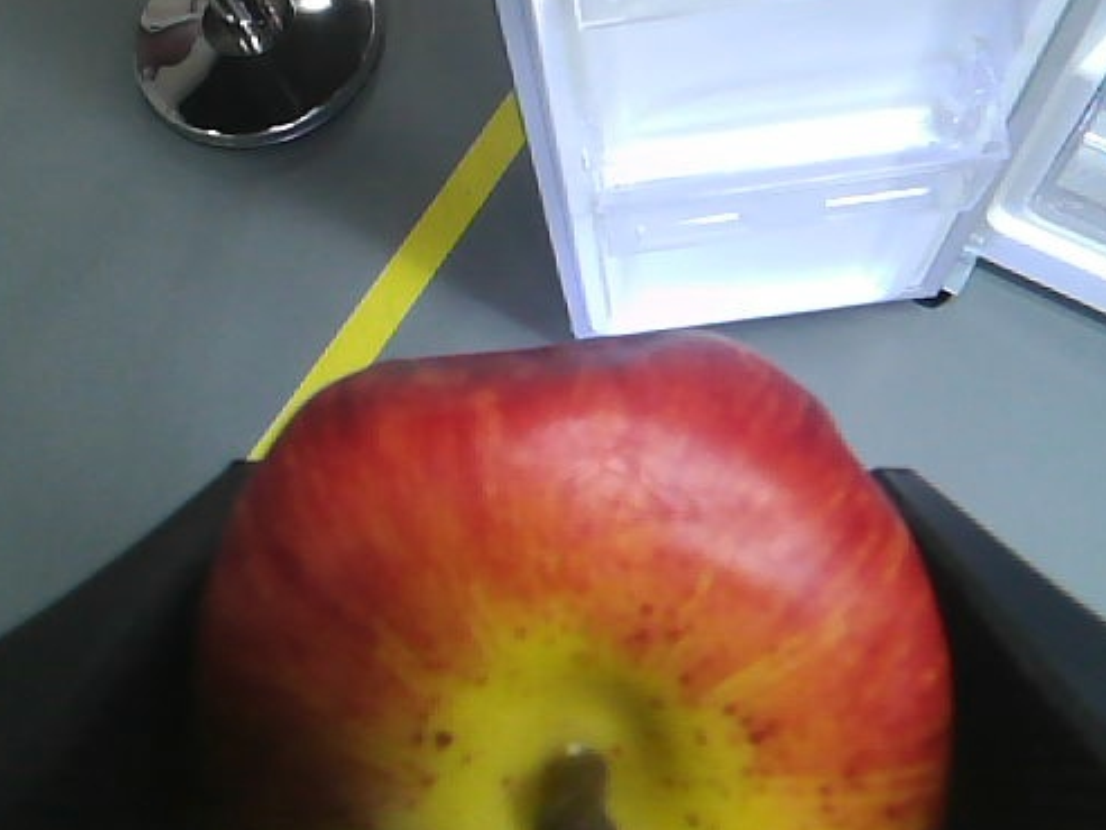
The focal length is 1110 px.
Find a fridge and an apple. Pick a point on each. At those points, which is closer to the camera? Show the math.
Fridge: pixel (862, 32), depth ≈ 70.5 cm
Apple: pixel (588, 588), depth ≈ 8.8 cm
Compare the depths: 8.8 < 70.5
Closer: apple
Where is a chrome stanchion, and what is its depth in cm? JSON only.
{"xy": [259, 34], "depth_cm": 132.9}
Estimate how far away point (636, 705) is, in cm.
8.9
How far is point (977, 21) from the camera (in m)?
0.704
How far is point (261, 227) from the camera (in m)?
1.292
